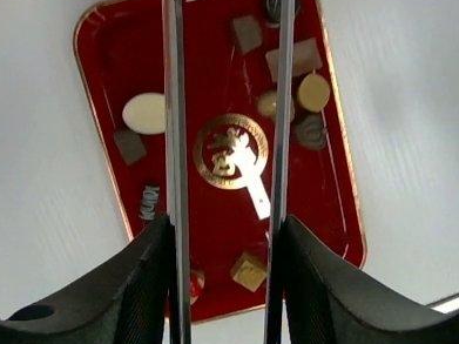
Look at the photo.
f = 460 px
(1) A puck slides from the red tray at (119, 34) horizontally toward the right border of the image. Will it go over the image's central vertical line?
Solution: yes
(2) If the camera rolled a half turn around its lens axis, which side of the image would the red tray at (119, 34) be on, left or right?
Solution: right
